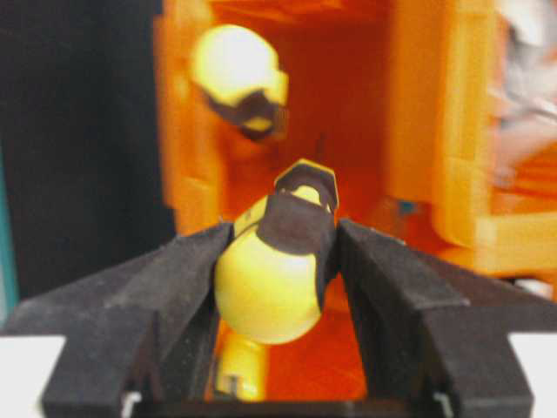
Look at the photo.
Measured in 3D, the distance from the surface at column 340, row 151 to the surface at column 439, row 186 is 17cm.
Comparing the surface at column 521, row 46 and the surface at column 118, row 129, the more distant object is the surface at column 118, row 129.
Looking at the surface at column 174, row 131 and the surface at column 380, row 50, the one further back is the surface at column 380, row 50.
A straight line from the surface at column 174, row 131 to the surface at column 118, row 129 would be 20cm long.
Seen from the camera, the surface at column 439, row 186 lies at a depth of 19cm.
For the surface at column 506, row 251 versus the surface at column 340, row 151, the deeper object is the surface at column 340, row 151.
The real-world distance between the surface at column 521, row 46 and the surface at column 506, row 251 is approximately 7cm.
